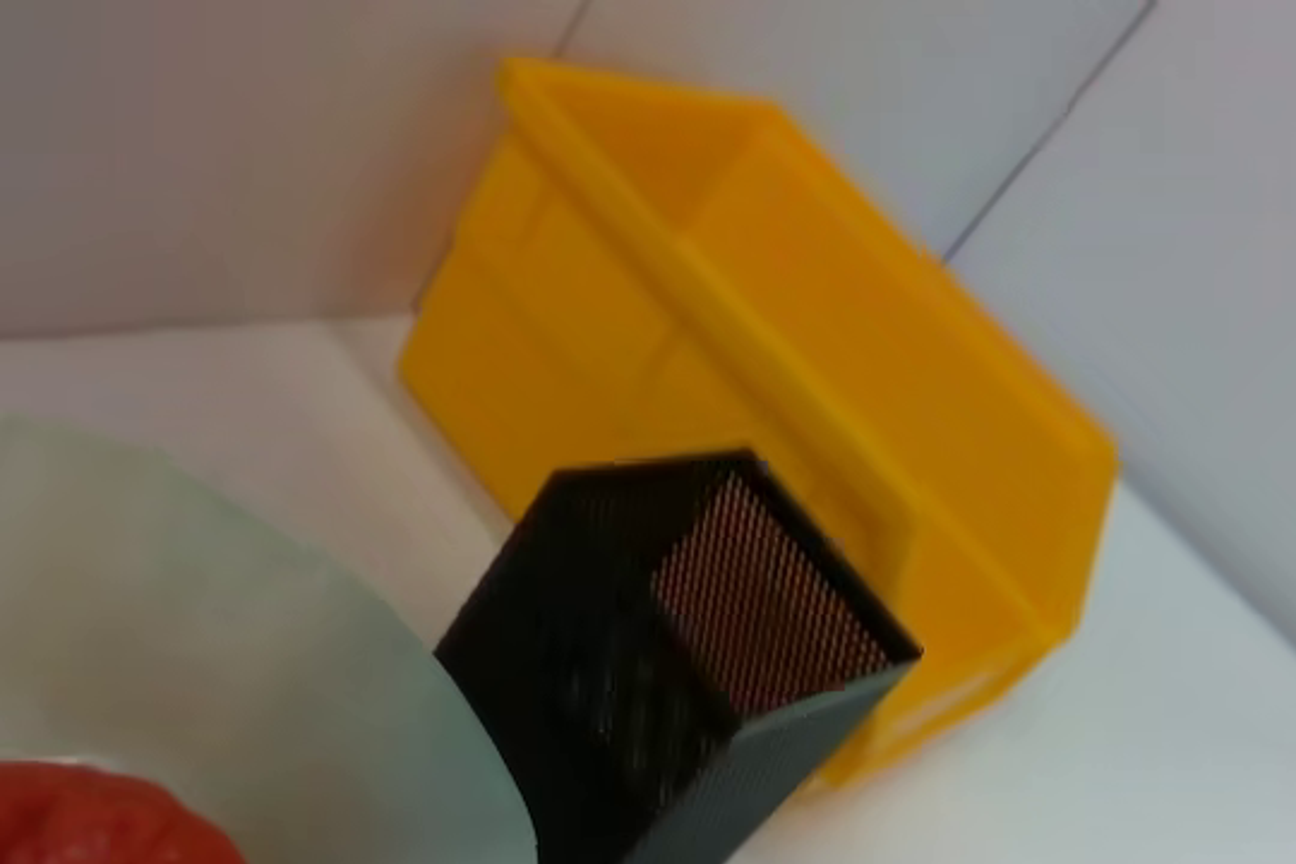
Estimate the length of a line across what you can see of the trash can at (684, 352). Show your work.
Real size ≈ 24.1 cm
Edge pixels: (487, 161), (1021, 679)
Size in pixels = √((1021 - 487)² + (679 - 161)²) = 744 px
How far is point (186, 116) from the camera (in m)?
0.388
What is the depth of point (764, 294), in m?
0.535
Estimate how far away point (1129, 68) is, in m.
0.762
